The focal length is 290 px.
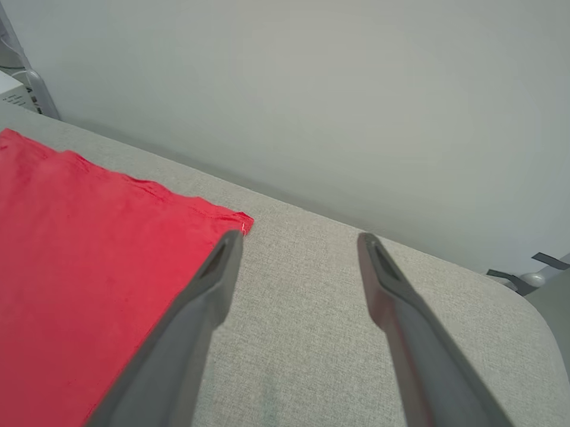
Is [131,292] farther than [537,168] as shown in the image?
No

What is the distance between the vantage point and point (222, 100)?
0.520 m

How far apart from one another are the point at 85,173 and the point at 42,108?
0.589m

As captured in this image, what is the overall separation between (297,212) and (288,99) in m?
0.202

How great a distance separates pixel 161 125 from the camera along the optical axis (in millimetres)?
627

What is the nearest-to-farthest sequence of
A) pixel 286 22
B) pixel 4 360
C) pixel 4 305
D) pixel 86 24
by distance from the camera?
pixel 4 360 → pixel 4 305 → pixel 286 22 → pixel 86 24

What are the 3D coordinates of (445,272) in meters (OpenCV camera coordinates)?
(0.205, 0.076, 0.369)

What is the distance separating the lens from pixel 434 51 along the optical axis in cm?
34.7

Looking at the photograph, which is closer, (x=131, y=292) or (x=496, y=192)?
(x=131, y=292)

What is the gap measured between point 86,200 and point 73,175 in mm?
49

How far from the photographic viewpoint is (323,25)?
0.373 meters

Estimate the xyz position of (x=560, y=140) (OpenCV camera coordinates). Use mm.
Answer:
(359, -95, 360)

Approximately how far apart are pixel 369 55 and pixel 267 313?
0.345 metres

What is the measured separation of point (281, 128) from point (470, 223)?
374 mm

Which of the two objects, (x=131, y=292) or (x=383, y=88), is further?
(x=383, y=88)

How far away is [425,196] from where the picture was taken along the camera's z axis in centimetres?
50.3

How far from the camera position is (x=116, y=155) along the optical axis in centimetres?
38.9

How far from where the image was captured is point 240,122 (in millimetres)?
541

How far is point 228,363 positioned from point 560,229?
21.36 inches

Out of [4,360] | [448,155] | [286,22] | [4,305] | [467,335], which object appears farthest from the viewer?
[448,155]

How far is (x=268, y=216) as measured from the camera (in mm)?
368

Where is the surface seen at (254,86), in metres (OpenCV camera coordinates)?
(-0.050, -0.209, 0.476)

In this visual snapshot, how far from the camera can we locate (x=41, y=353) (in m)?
0.222
